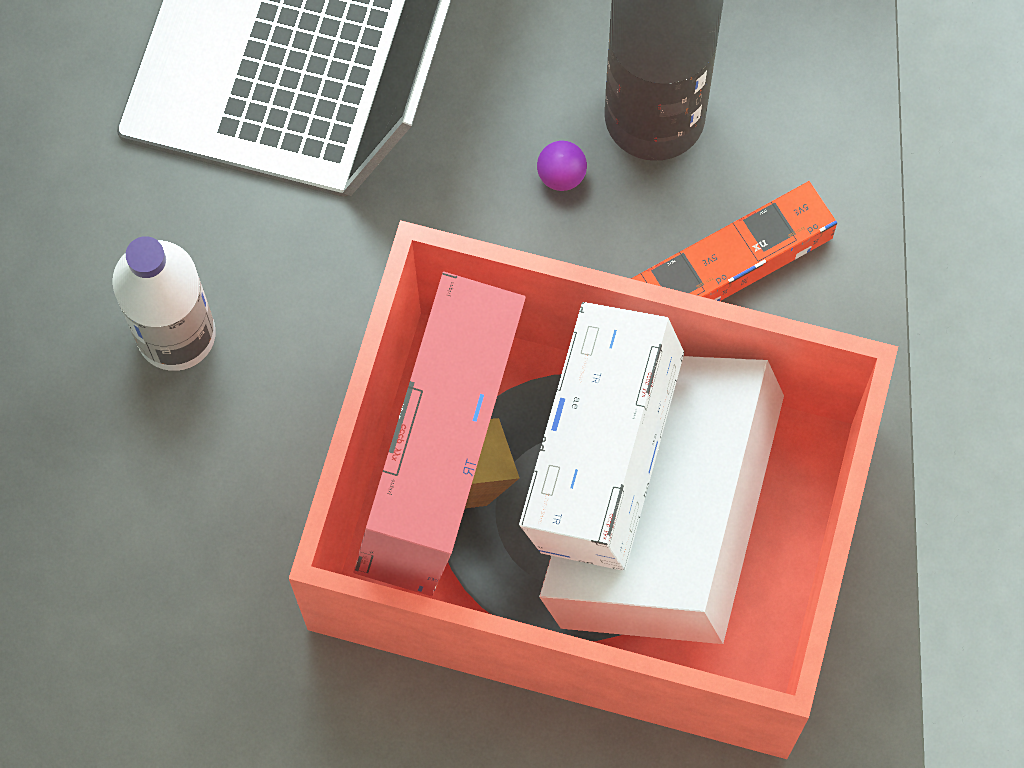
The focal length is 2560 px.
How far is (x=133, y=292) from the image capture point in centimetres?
201.6

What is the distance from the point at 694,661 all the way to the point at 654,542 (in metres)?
0.15

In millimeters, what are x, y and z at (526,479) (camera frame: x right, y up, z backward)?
(12, -79, -2109)

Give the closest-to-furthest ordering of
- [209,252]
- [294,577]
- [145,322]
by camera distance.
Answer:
1. [294,577]
2. [145,322]
3. [209,252]

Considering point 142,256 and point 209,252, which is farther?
point 209,252

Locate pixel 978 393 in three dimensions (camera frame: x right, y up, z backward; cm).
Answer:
(55.5, -1.1, -304.1)

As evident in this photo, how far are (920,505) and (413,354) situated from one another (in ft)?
3.38

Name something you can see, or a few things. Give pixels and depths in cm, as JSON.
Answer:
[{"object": "ball", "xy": [561, 165], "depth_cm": 216.1}]

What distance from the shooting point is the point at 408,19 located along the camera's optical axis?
2174 millimetres

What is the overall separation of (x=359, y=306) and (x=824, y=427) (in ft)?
1.33

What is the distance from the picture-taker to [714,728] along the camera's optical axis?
200.5 centimetres

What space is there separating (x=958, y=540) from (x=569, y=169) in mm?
1015

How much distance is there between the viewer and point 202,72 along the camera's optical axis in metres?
2.22

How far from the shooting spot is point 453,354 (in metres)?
1.88

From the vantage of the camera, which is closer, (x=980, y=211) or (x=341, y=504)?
(x=341, y=504)

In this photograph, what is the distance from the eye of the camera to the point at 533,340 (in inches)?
84.52

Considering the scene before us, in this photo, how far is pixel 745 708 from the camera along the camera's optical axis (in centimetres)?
190.7

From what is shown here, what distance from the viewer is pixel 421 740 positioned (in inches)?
80.61
